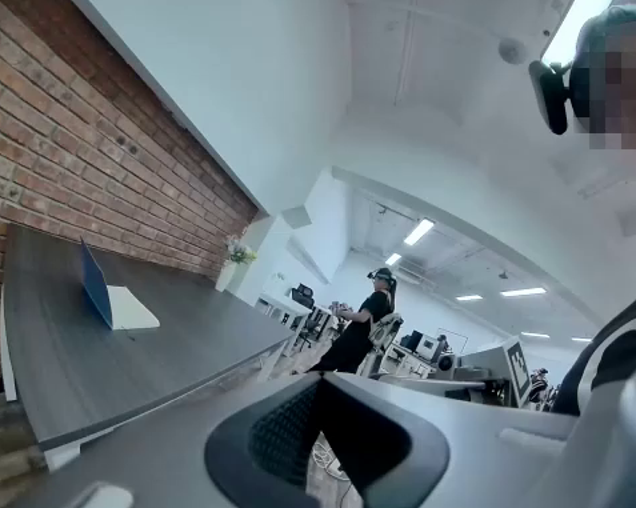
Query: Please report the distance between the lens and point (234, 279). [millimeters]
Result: 1556 millimeters
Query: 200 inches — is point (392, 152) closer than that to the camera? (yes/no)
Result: Yes
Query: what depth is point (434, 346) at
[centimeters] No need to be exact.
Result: 359 centimeters
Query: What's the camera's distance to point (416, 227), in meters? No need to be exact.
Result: 3.34 meters
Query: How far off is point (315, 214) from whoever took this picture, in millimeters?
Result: 1942 millimeters
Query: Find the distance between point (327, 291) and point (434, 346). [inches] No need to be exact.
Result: 120 inches
